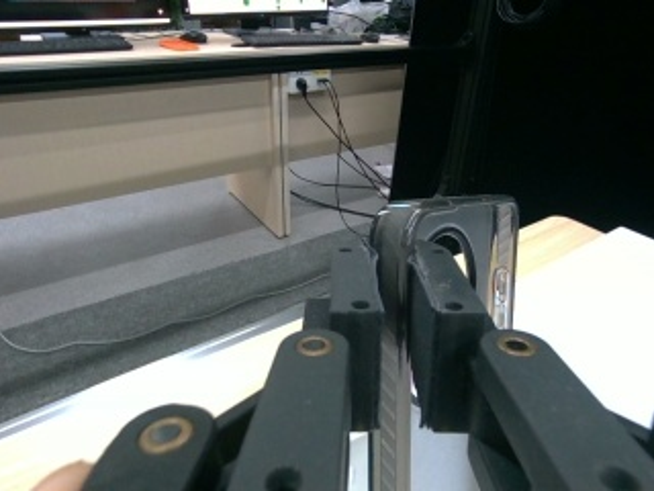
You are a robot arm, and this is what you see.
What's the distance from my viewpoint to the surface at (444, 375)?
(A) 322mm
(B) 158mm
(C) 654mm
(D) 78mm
D

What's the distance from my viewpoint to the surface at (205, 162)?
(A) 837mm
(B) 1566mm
B

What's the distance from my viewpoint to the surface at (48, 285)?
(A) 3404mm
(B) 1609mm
B

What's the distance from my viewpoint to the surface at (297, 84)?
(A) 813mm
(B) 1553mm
B

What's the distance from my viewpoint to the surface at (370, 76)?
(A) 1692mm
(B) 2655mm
A

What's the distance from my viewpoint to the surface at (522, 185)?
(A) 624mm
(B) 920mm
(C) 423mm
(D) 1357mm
D

